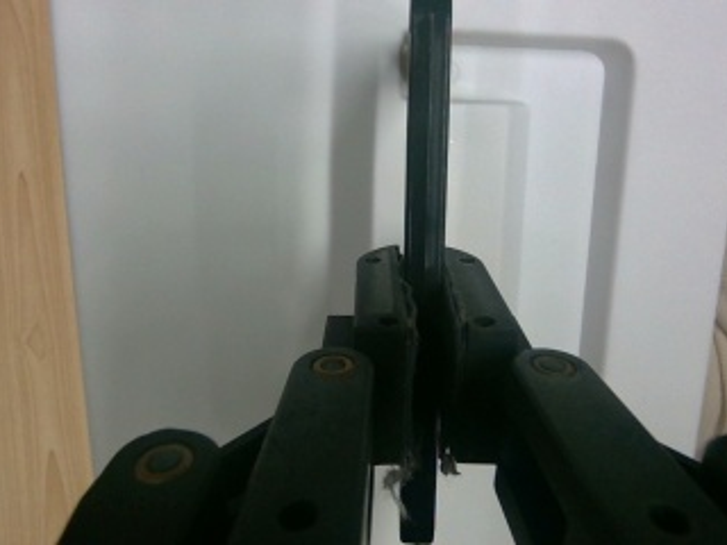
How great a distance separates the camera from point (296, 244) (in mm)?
151

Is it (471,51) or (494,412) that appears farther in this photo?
(471,51)

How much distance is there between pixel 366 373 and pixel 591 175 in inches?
4.81

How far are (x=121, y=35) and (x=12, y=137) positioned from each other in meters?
0.186

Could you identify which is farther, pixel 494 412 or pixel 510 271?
pixel 510 271

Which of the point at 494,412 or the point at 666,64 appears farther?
the point at 666,64

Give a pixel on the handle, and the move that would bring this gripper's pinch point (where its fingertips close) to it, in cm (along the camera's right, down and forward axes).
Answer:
(425, 228), offset (0.0, -1.5, -2.6)

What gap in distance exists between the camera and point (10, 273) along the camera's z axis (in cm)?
30.0

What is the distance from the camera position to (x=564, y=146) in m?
0.156

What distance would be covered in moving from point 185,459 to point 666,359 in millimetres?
168

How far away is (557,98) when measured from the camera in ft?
0.503

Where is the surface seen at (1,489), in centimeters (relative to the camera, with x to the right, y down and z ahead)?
(-24.0, 14.4, 32.7)

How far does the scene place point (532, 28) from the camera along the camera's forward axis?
0.149 m

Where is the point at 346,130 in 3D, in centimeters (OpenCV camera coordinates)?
(-0.5, -4.2, 14.7)

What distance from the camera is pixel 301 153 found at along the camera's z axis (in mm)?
147

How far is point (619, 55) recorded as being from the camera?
6.00 inches

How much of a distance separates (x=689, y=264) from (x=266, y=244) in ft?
0.459

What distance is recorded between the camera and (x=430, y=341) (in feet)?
0.288

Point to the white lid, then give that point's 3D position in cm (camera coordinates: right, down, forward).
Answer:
[228,205], at (-4.1, -2.0, 14.9)
